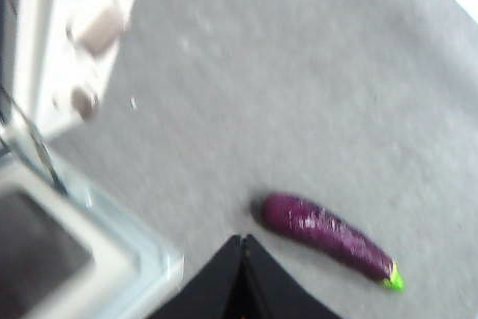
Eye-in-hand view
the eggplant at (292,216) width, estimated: 1.3 inches
